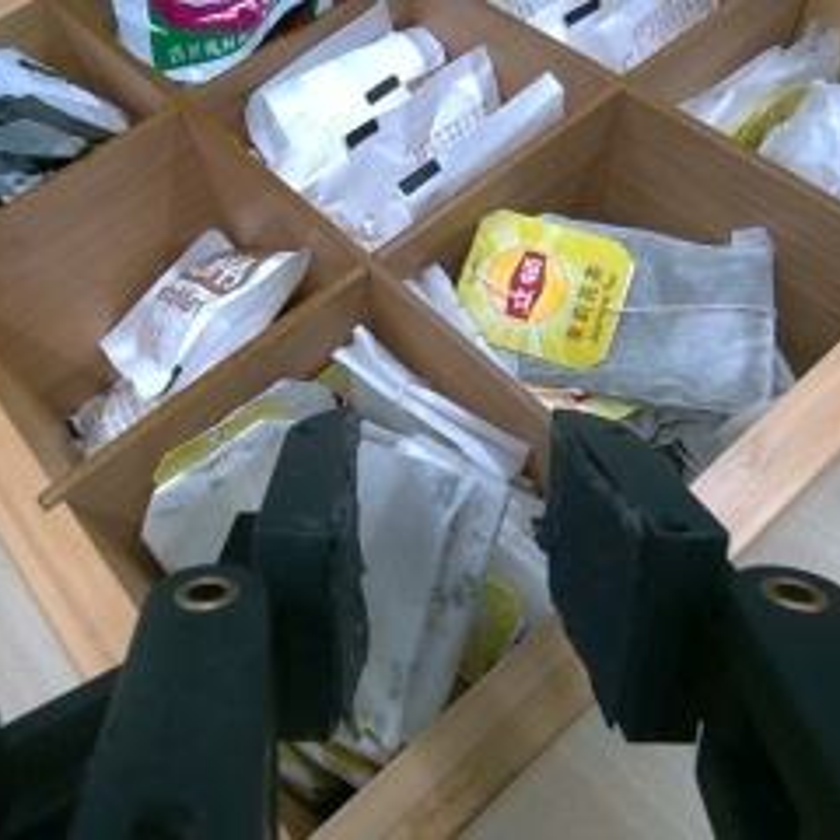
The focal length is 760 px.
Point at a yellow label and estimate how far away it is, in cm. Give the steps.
Position in the image: (544, 278)
Opposite edges: (468, 267), (619, 312)
Span in the image = sqrt((619 - 468)^2 + (312 - 267)^2) = 158 px
Actual span ≈ 3.1 cm
Distance from the camera = focal length * actual span / span in the image = 760 * 3.1 / 158 = 14.9 cm
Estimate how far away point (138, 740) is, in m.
0.052
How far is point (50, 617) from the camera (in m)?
0.117
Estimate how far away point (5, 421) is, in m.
0.135
